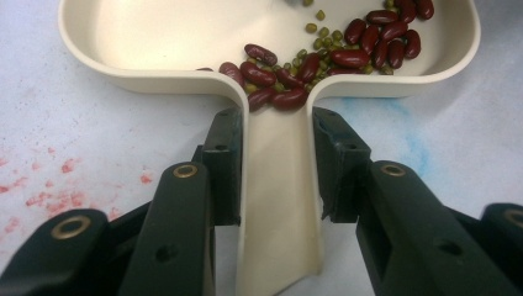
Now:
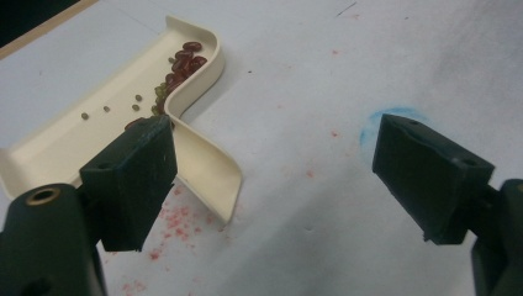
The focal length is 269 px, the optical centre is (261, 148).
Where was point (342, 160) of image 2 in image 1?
[299, 154]
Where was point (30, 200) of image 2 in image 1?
on the gripper
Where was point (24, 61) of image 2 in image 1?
out of view
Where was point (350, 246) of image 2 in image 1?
[293, 267]
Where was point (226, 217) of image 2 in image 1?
hidden
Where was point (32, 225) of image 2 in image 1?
on the gripper
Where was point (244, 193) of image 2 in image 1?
hidden
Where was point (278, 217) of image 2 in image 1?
hidden
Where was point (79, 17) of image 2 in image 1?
out of view
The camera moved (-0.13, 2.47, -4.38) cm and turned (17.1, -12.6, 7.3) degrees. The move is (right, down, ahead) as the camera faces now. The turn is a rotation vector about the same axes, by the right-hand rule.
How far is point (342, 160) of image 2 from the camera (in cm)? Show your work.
Same point in image 1: (299, 154)
Lens distortion: small
With the camera's turn undone = (299, 154) rotated by (-17.1, 12.6, -7.3) degrees = (372, 231)
Shift in y = 231 - 160 = 71 px
Pixels from centre = 231 - 148 = 83 px
Depth = (focal length · move down - pixels from centre · move ahead) / shift = (269 · 2.47 - 83 · (-4.38)) / 71 = (664.43 - (-363.54)) / 71 = 1027.97 / 71 = 14.5 cm
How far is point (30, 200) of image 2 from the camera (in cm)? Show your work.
Same point in image 1: it moves with the camera, so can't triangulate
Depth ≈ 6.5 cm
